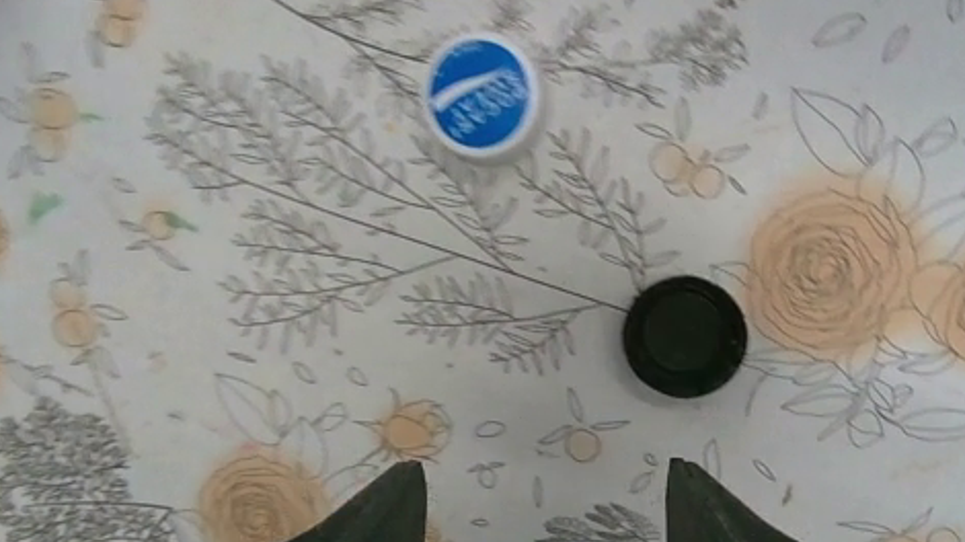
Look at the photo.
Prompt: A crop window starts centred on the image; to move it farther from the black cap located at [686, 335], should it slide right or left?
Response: Left.

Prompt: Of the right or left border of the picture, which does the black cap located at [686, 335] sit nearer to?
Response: Right.

